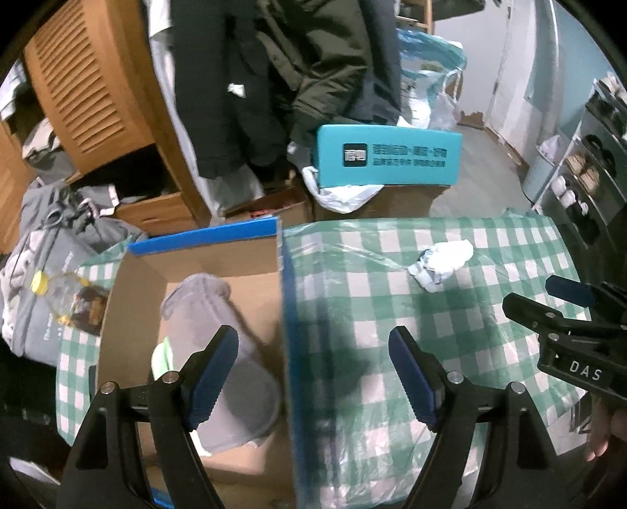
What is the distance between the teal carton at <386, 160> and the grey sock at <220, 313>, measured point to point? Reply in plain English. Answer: Best guess: 0.43 m.
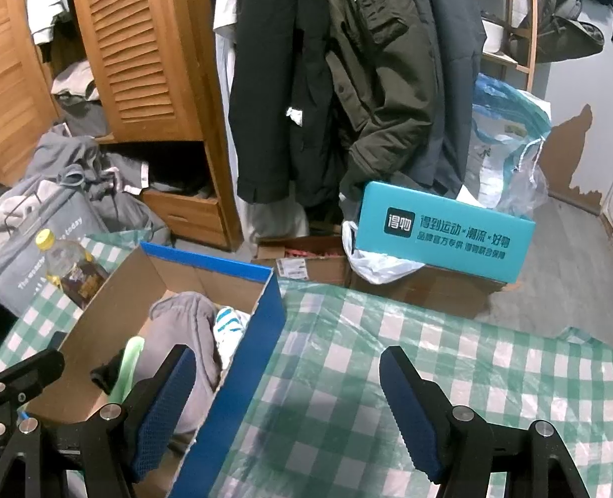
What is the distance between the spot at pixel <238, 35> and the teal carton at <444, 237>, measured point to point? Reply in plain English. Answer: Best guess: 0.55 m.
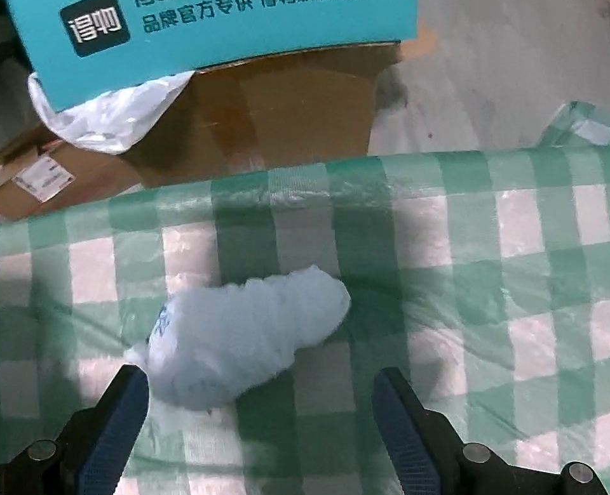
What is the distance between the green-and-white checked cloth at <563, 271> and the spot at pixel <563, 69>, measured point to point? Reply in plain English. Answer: Best guess: 0.83 m.
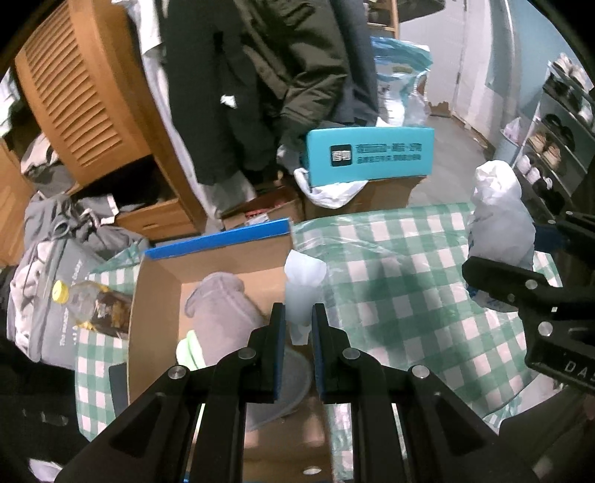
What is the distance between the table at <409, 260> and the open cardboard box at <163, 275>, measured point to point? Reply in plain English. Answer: Best guess: 0.41 m.
